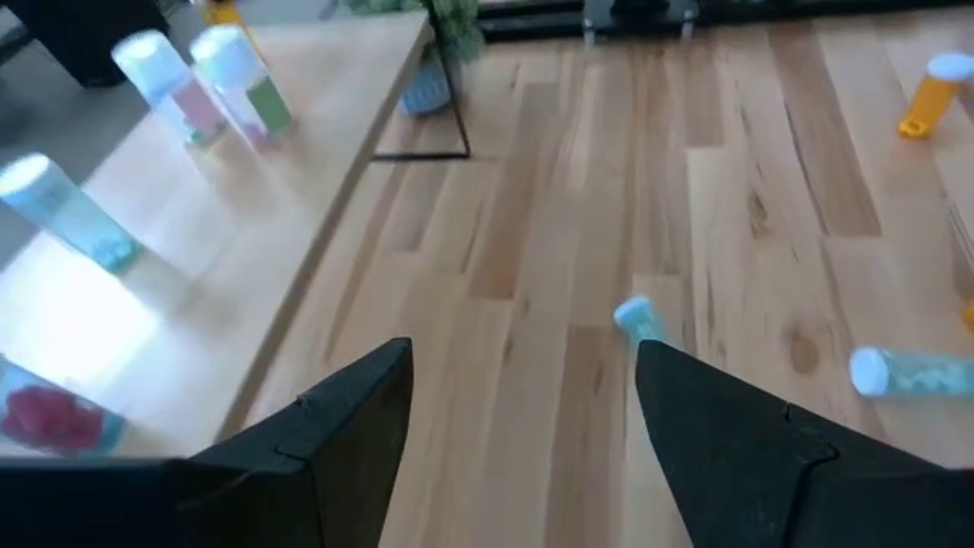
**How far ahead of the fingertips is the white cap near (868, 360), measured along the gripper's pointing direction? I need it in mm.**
Roughly 158mm ahead of the tips.

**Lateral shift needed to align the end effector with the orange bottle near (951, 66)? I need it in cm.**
That's 32.8cm to the right.

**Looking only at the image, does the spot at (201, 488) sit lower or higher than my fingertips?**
In the image, the spot at (201, 488) appears lower than the fingertips.

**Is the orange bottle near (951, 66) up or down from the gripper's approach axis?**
It's up.

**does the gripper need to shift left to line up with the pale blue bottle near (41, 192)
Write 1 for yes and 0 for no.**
1

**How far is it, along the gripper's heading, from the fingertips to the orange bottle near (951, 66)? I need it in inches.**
Roughly 11.6in ahead of the tips.

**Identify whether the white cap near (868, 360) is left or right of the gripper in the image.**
Right, no doubt.

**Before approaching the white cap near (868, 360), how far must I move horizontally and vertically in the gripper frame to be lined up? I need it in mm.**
It's 212mm to the right and 88mm down.

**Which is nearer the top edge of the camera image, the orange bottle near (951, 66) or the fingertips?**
The orange bottle near (951, 66) is nearer the top of the camera image than the fingertips.

